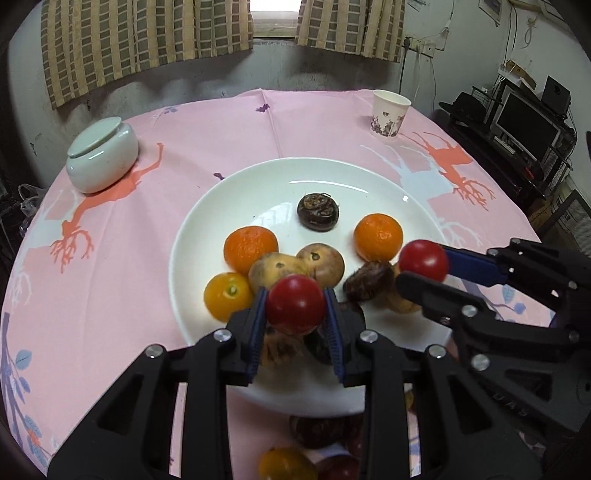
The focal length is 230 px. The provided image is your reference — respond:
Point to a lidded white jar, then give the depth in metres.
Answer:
(102,161), 0.228 metres

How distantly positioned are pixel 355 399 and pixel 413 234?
175 mm

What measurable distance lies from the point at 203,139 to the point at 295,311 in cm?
33.7

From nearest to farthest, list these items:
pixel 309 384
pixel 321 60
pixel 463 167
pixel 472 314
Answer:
1. pixel 472 314
2. pixel 309 384
3. pixel 463 167
4. pixel 321 60

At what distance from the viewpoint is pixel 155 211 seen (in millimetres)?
235

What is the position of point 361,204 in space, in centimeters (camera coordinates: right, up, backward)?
(7.6, 4.1, -25.3)

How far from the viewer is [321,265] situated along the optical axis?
169 millimetres

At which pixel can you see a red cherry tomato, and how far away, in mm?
(295,314), 100 mm

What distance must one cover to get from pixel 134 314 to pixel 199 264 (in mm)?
83

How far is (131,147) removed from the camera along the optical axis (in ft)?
0.89

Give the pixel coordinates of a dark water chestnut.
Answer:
(318, 212)

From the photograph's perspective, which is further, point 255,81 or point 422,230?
point 255,81

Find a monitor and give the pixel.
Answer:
(526, 120)

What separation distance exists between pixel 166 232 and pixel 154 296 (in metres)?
0.07

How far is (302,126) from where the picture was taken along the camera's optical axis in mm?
366

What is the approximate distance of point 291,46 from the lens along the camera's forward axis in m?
0.69

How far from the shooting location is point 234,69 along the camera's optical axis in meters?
0.71

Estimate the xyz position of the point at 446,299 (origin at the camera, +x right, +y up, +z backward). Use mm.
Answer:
(74, -30, -93)

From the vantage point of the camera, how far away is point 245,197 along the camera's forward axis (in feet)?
0.78

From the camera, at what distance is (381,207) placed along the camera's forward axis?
0.818ft

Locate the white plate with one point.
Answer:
(190, 236)

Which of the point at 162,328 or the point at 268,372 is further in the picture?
the point at 162,328

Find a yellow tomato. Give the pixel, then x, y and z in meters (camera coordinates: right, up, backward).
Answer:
(227, 296), at (-0.044, -0.037, -0.142)
